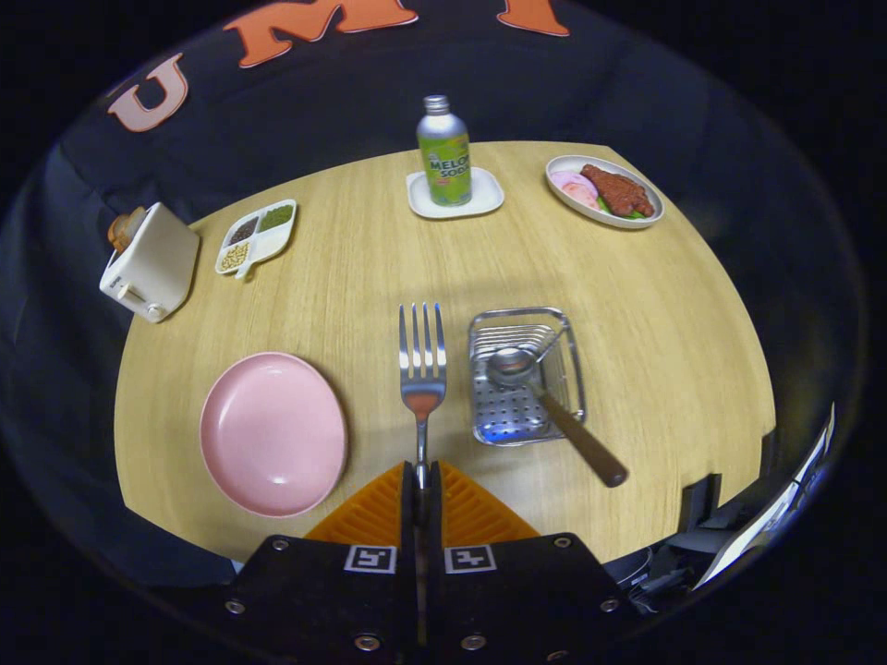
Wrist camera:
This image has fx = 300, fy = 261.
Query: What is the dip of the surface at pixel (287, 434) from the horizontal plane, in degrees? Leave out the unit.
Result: 2
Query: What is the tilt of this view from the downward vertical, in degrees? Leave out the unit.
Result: 25
